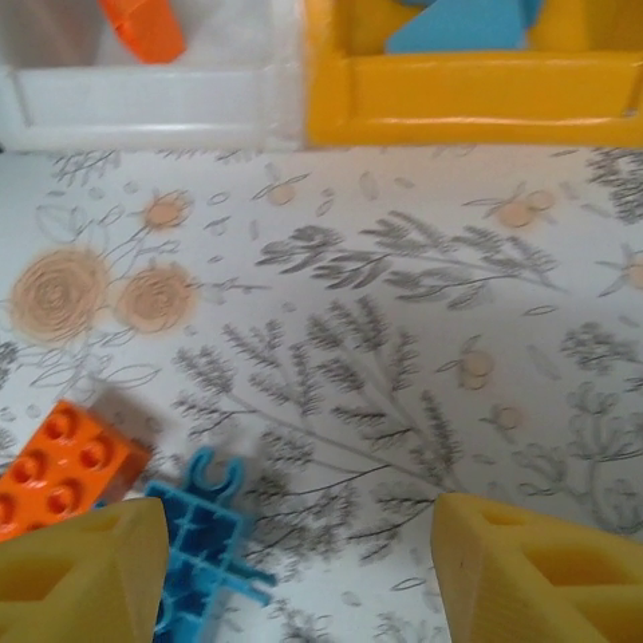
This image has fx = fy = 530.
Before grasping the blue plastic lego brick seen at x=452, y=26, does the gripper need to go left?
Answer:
no
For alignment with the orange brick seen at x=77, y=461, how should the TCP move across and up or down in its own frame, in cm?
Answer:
left: 6.9 centimeters, down: 3.7 centimeters
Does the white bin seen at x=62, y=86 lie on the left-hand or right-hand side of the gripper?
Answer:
left
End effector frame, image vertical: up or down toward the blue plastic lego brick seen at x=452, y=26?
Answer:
up
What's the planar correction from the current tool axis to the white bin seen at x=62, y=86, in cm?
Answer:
left: 8.3 centimeters, up: 6.9 centimeters
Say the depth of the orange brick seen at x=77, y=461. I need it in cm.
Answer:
16.3 centimeters
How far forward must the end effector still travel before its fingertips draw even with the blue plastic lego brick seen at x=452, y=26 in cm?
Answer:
13.8 centimeters
